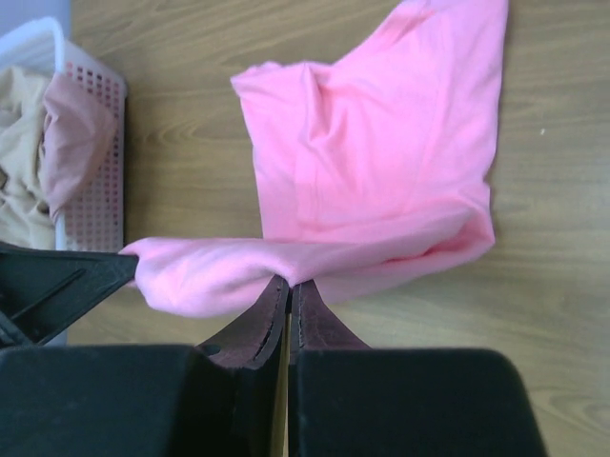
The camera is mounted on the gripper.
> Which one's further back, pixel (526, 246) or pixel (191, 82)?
pixel (191, 82)
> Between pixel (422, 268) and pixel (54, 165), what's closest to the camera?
pixel (422, 268)
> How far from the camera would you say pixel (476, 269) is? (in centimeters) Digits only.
28.5
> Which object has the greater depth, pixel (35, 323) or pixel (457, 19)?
pixel (457, 19)
